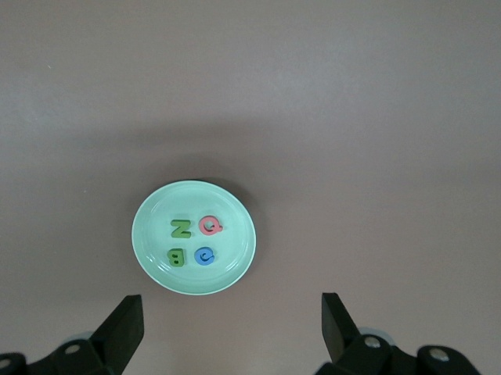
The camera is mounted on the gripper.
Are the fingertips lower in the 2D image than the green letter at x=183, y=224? yes
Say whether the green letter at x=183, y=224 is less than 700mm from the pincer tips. yes
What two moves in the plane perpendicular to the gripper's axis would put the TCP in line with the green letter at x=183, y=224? 98mm to the left, then 37mm down
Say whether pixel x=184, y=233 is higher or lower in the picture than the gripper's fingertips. higher
